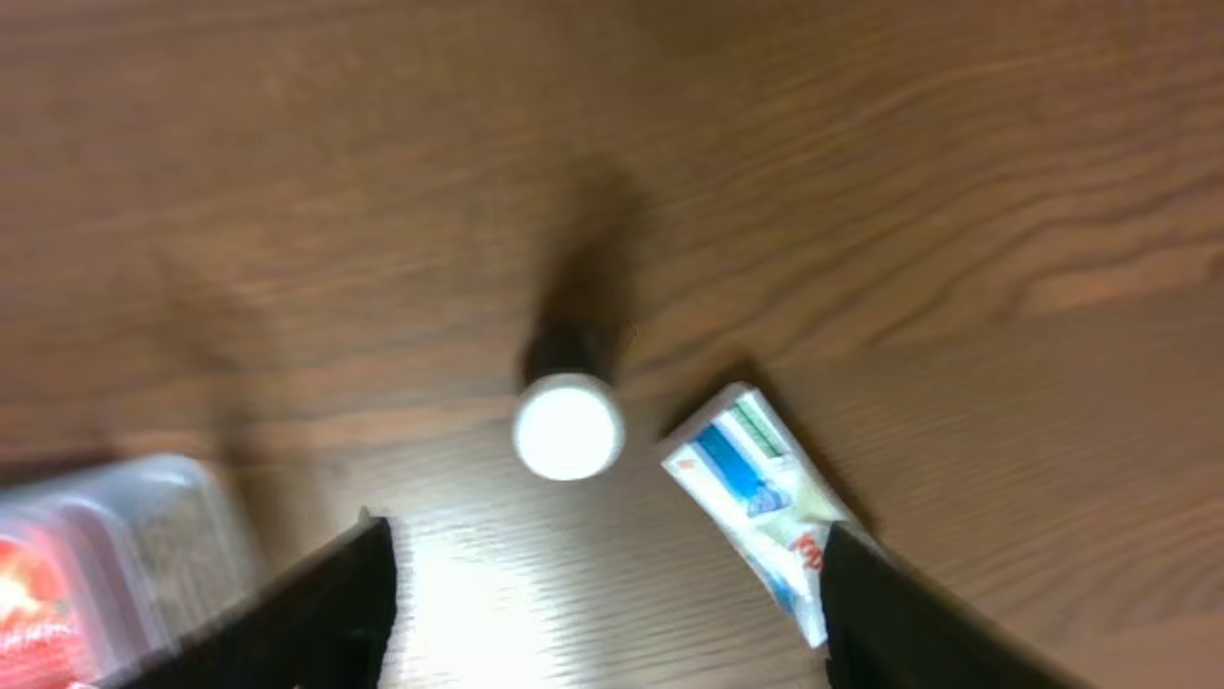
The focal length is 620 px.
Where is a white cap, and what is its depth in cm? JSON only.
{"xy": [567, 420], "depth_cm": 18.2}
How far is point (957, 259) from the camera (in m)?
0.300
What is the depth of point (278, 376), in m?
0.287
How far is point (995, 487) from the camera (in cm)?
31.6
